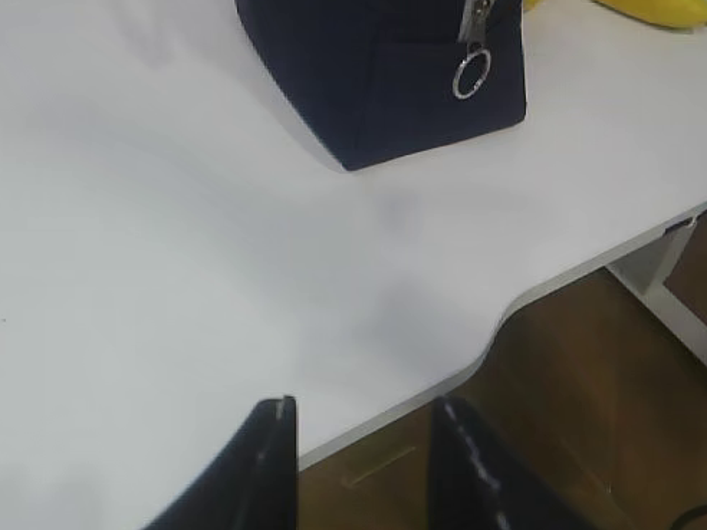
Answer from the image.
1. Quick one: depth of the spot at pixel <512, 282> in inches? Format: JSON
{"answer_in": 15.9}
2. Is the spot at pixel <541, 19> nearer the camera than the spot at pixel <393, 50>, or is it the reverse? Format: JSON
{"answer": "spot at pixel <393, 50>"}
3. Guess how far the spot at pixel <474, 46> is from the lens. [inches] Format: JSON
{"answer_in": 15.7}
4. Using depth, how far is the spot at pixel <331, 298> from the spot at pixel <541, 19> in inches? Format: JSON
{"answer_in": 12.7}
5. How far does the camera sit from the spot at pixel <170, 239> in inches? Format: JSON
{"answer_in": 16.6}
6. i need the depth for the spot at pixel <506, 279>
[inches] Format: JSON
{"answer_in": 16.0}
